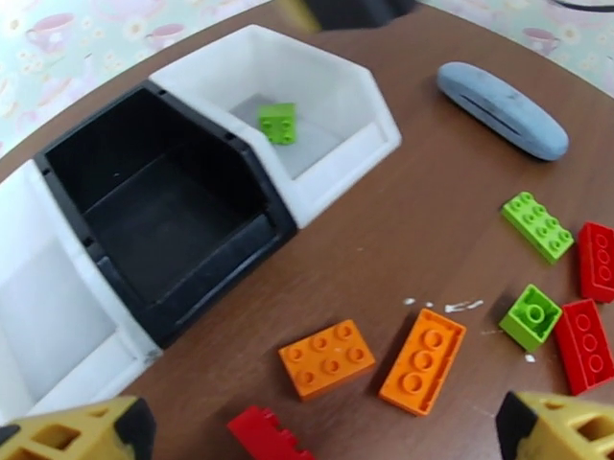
Judging from the image, one of the loose legos is about 49 mm long.
